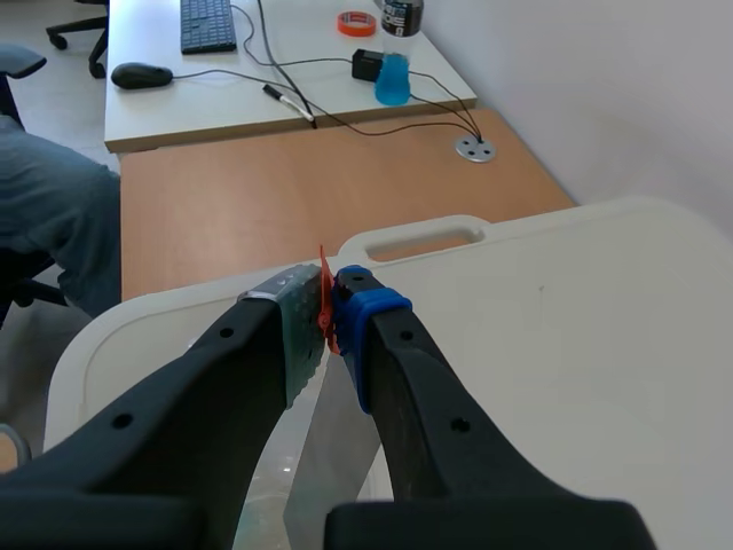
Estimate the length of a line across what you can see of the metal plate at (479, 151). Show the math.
Physical size ≈ 7.1 cm
Opposite edges: (458, 140), (493, 157)
Apparent size = √((493 − 458)² + (157 − 140)²) = 39 px
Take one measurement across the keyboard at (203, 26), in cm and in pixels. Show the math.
Physical size ≈ 10.9 cm
Opposite edges: (182, 27), (233, 25)
Apparent size = √((233 − 182)² + (27 − 25)²) = 51 px
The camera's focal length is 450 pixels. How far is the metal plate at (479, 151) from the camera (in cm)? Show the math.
Depth = focal length × physical size / apparent size = 450 × 7.1 / 39 = 81.9 cm
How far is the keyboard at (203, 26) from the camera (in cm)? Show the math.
Depth = focal length × physical size / apparent size = 450 × 10.9 / 51 = 96.2 cm
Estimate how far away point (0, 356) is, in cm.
121.0
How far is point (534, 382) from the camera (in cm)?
29.4
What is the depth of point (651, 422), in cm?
28.1
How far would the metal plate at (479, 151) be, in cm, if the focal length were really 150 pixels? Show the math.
Depth = focal length × physical size / apparent size = 150 × 7.1 / 39 = 27.3 cm
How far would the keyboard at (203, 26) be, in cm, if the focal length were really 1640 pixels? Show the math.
Depth = focal length × physical size / apparent size = 1640 × 10.9 / 51 = 350.5 cm
